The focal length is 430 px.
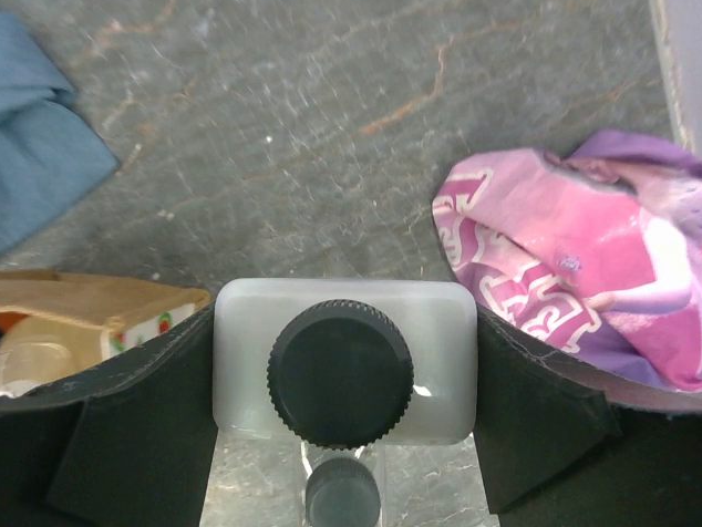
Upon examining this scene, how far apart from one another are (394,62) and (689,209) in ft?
0.857

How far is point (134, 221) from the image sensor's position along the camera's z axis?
36.4cm

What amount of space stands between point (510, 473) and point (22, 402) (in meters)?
0.096

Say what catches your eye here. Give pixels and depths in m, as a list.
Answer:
- white rectangular dark-capped bottle [343, 367]: 0.103 m

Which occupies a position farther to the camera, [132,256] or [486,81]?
[486,81]

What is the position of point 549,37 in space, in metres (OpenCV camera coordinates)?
(0.183, -0.209, 0.396)

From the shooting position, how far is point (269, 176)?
373 mm

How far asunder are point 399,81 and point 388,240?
0.143 meters

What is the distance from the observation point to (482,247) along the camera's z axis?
0.340m

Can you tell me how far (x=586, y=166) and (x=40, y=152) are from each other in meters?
0.434

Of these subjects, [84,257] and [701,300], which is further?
[84,257]

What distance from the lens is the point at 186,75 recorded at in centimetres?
36.9

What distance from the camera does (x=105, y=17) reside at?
365 millimetres

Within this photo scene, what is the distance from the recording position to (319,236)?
1.231 ft

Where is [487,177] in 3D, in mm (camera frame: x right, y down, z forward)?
(108, -68, 341)

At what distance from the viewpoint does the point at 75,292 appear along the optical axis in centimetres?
27.0

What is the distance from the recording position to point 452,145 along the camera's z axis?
15.20 inches
